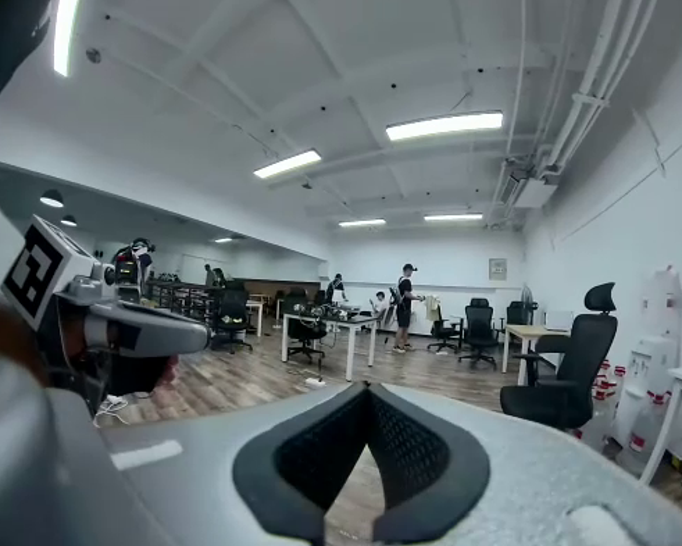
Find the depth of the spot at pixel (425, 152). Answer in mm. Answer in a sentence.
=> From where the picture was taken, the spot at pixel (425, 152) is about 2876 millimeters away.
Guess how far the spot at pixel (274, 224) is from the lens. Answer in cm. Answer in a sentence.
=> The spot at pixel (274, 224) lies at roughly 501.0 centimeters from the camera.
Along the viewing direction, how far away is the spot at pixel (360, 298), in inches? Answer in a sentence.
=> The spot at pixel (360, 298) sits 243.6 inches from the camera.
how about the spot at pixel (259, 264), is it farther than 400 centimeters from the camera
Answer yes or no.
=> yes
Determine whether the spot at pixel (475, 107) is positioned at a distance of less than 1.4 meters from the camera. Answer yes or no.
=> no
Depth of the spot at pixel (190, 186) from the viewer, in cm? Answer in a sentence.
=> The distance between the lens and the spot at pixel (190, 186) is 331.2 centimeters.
